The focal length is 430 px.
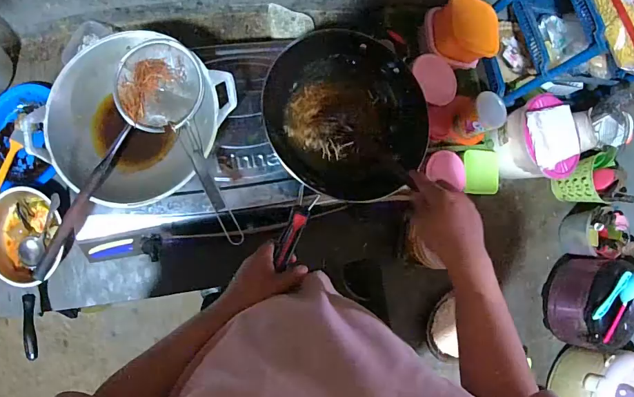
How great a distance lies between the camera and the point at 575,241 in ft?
3.640

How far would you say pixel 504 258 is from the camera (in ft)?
3.719

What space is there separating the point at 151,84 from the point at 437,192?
1.576 feet

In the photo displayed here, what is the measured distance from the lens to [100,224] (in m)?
0.705

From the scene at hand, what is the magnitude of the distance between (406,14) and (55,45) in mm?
877

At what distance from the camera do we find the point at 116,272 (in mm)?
802

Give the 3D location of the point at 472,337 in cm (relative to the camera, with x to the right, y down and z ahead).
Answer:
(19.5, 17.6, 48.8)

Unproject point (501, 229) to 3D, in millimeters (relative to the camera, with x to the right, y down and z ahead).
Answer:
(527, 88, 1132)

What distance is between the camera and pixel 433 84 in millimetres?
916

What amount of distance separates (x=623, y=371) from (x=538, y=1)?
1.046 m

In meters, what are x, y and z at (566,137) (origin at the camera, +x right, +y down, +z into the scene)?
(0.608, -0.152, 0.899)

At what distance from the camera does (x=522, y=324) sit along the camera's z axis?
3.641ft

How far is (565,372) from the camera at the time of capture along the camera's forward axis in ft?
3.435

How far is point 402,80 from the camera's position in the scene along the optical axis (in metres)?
0.783

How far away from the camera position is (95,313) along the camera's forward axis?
1366 mm
